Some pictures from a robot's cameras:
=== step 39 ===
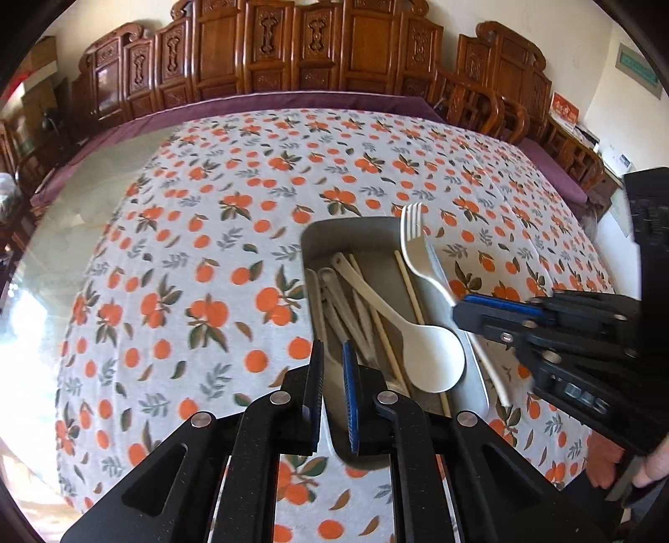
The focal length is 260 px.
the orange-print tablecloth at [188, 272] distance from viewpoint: 25.9 cm
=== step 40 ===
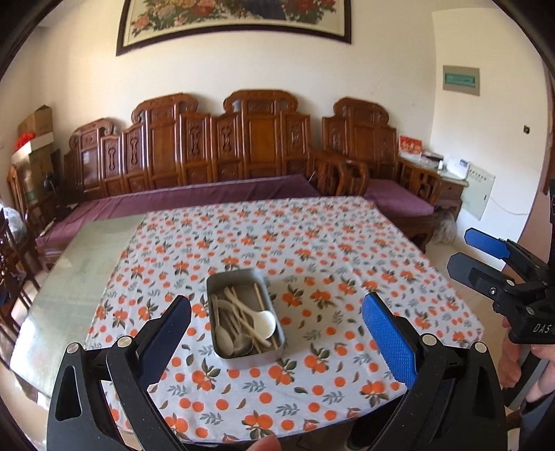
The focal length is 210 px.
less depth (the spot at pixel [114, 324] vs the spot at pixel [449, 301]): the spot at pixel [114, 324]
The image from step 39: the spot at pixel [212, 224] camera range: 29.9 cm
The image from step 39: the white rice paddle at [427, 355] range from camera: 21.1 cm
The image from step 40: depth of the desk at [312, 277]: 53.4 cm
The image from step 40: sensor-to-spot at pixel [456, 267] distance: 10.2 cm
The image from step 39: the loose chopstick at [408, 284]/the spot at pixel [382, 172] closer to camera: the loose chopstick at [408, 284]
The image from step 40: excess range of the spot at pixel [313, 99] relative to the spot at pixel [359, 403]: 109.3 cm
